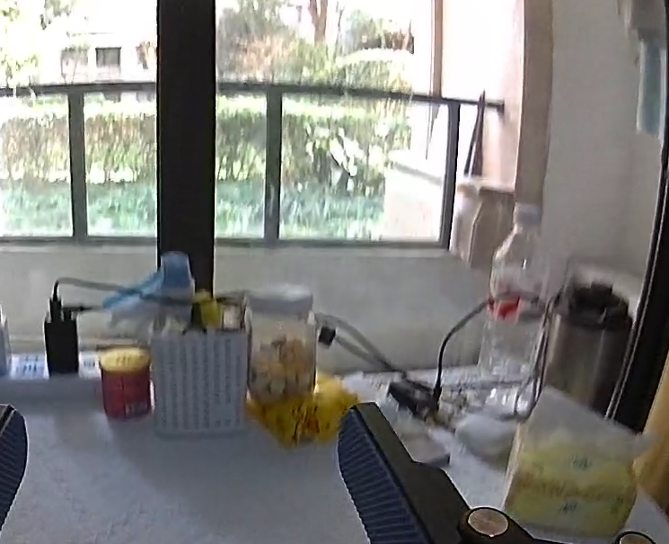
What's the distance to the point at 581,382 from the camera position?
1) 0.49 meters
2) 0.23 meters
=> 1) 0.49 meters
please estimate depth for the point at 435,442
1) 0.92 meters
2) 0.19 meters
3) 0.32 meters
4) 0.54 meters
=> 4) 0.54 meters
Not the pixel distance, the real one: how far is the point at 552,352 from the point at 585,410?
1) 0.07 meters
2) 0.11 meters
=> 2) 0.11 meters
